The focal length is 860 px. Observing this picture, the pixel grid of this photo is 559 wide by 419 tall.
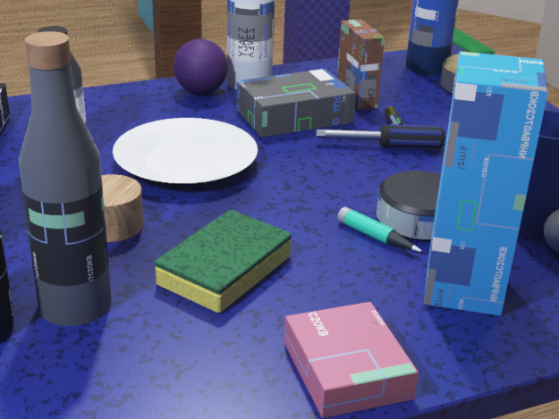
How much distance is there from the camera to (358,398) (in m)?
0.61

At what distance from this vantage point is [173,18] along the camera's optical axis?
8.326 ft

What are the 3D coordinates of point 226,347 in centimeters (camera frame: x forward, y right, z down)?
(67.3, -4.1, 10.9)

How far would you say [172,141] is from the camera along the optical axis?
0.97 meters

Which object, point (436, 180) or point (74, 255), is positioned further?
point (436, 180)

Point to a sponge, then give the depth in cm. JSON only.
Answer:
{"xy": [223, 260], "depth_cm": 73.1}

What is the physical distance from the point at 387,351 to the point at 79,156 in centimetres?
26.8

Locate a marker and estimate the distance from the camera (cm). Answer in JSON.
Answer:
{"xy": [373, 229], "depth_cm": 80.9}

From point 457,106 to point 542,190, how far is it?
8.16 inches

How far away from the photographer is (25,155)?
2.044 ft

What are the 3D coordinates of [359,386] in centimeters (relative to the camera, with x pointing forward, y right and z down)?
(60.5, 5.6, 12.4)

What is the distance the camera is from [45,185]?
622mm

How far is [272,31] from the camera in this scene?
3.580ft

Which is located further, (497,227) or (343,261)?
(343,261)

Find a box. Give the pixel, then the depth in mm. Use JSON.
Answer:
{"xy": [360, 62], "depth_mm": 1040}

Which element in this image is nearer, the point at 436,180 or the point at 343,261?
the point at 343,261

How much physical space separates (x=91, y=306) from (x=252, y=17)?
0.50 meters

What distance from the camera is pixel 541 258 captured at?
2.618 ft

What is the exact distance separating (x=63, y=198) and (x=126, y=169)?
25.4 cm

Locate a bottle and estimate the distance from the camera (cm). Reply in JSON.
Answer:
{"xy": [63, 192], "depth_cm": 62.6}

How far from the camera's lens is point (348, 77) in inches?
42.62
